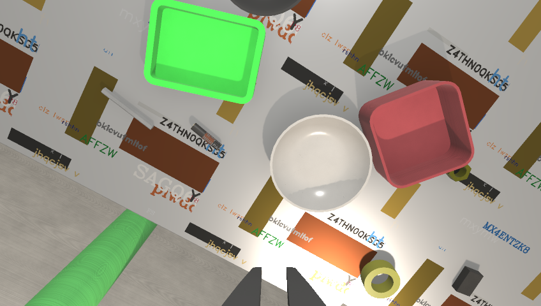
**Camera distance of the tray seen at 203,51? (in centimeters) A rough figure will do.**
about 38 centimeters

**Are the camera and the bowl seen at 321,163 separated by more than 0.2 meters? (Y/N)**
Y

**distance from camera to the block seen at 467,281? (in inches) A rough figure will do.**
about 18 inches

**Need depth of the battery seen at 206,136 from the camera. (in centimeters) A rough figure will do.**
about 40 centimeters

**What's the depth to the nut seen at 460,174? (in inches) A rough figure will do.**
about 16 inches

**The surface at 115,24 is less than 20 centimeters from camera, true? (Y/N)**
N

